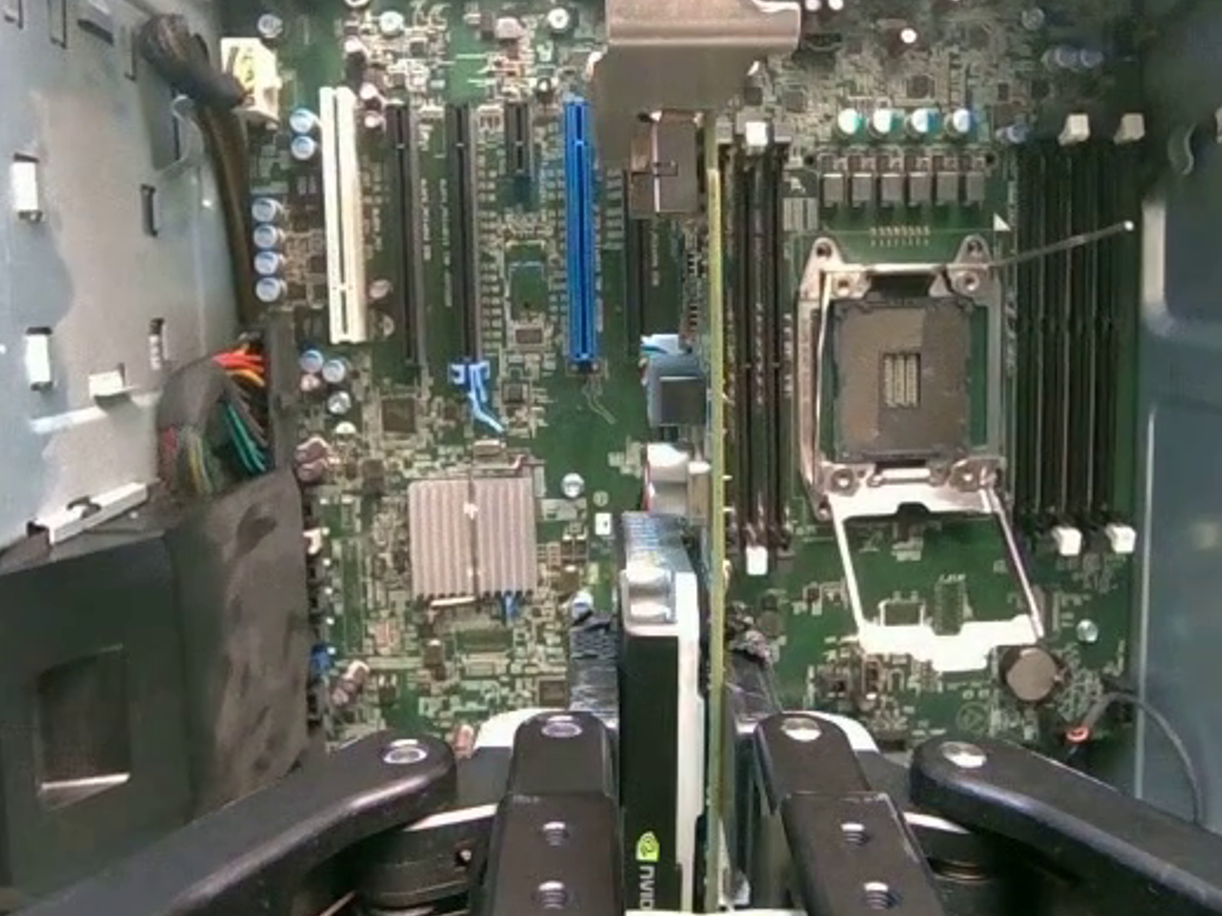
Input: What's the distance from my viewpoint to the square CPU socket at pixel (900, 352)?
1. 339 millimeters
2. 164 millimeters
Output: 1
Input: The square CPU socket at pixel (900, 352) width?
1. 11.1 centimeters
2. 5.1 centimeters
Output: 2
